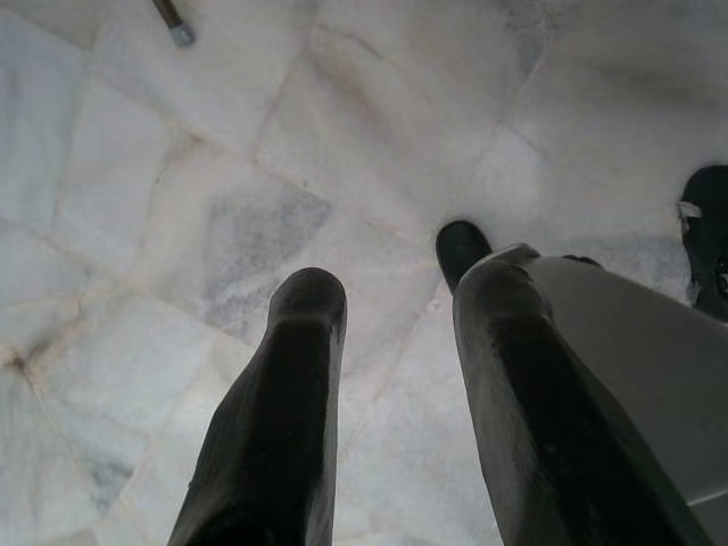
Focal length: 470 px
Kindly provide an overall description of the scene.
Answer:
The view looks down on a floor of irregular pale stone pieces with grey and brownish markings. Two dark gripper fingers extend upward from the bottom edge, and a smooth grey surface lies beside the right one. Dark footwear appears toward the right, and the tip of a thin rod-like object is visible at the top left.
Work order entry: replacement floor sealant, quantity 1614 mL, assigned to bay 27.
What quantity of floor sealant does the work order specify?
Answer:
The work order specifies 1614 mL of floor sealant.
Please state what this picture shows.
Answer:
The picture shows two dark gripper fingers pointing over a pale, marble-like floor, with dark footwear visible toward the right.
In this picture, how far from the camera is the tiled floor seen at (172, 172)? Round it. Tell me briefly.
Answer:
0.63 m, roughly.
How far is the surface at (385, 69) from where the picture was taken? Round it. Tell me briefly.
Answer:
0.58 m.
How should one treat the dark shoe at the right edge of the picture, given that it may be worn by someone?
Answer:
Avoid it; do not grasp.
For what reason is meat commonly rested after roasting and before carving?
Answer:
Resting allows the meat to retain more of its juices when it is carved.
